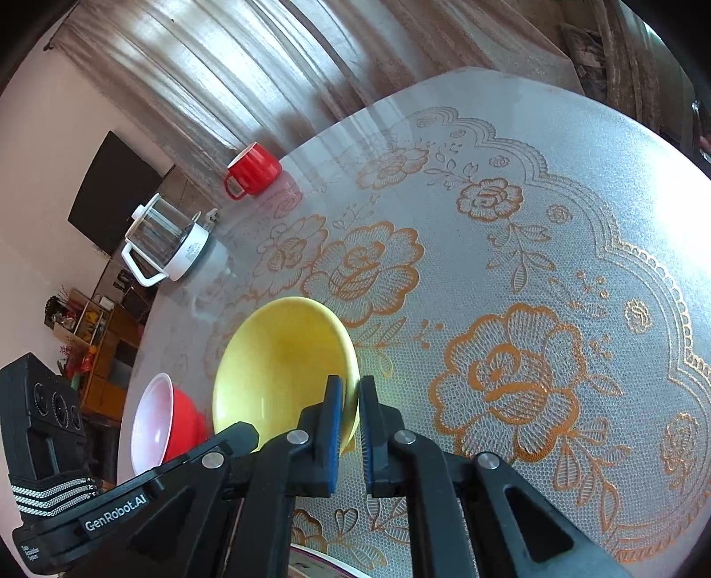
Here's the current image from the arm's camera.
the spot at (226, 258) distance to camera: 0.408 m
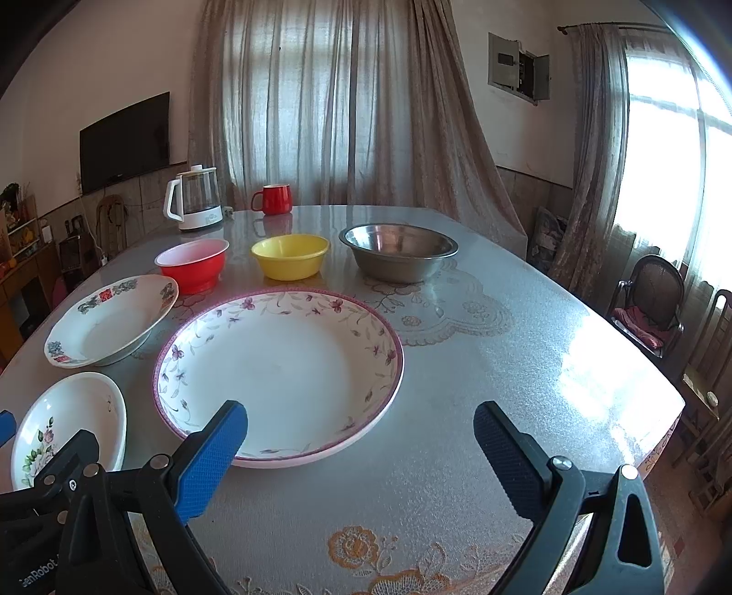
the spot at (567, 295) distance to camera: 0.403 m
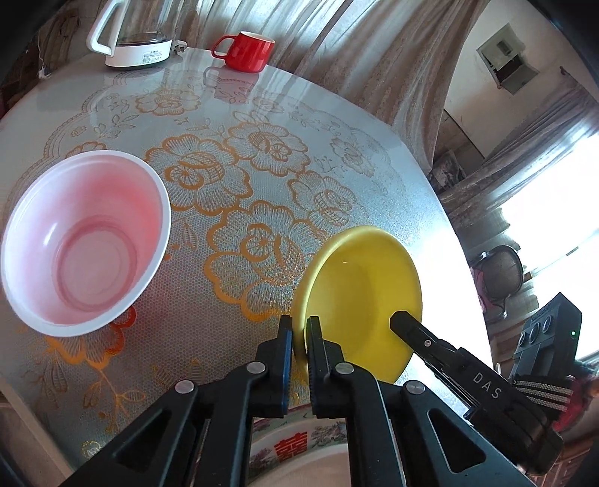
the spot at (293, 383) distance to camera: 0.153 m
